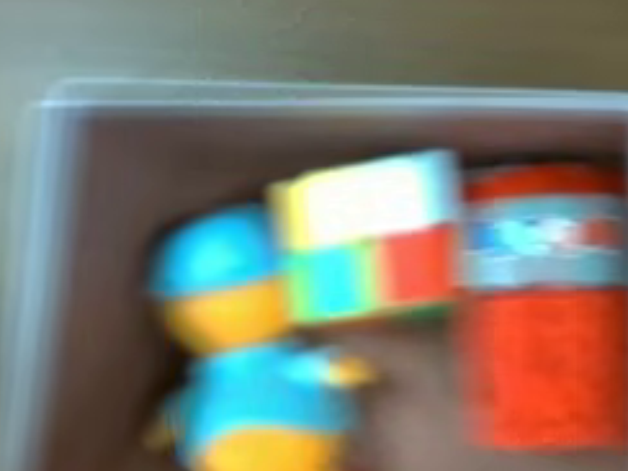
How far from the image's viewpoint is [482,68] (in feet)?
1.09

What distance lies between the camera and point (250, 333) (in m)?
0.30

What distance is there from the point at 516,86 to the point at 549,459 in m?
0.15

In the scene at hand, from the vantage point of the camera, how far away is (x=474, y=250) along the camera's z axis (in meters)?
0.25

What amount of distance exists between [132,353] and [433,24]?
17.2cm

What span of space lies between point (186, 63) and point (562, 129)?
17.6cm

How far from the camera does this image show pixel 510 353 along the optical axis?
0.24m

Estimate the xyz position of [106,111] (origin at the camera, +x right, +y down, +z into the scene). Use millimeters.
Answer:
(-63, -39, 284)

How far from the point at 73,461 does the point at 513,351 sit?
0.15 m

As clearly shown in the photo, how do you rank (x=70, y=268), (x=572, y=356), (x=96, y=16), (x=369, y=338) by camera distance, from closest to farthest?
(x=572, y=356)
(x=70, y=268)
(x=369, y=338)
(x=96, y=16)

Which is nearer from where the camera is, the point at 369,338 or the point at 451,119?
the point at 451,119

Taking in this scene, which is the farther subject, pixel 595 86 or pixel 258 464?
pixel 595 86

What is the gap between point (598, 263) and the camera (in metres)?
0.24

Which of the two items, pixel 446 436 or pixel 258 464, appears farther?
pixel 446 436

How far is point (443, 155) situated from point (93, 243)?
118mm

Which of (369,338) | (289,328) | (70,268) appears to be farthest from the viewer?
(369,338)

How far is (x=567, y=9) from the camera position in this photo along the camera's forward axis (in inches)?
12.76

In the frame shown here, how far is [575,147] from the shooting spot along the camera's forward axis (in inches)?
10.58

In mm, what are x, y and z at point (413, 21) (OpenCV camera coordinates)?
(41, -87, 342)

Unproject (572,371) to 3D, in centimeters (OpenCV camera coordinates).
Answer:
(7.7, 4.1, 24.0)

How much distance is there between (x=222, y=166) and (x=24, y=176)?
100 mm

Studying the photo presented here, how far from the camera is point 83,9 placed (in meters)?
0.39

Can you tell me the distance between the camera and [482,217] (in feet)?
0.85
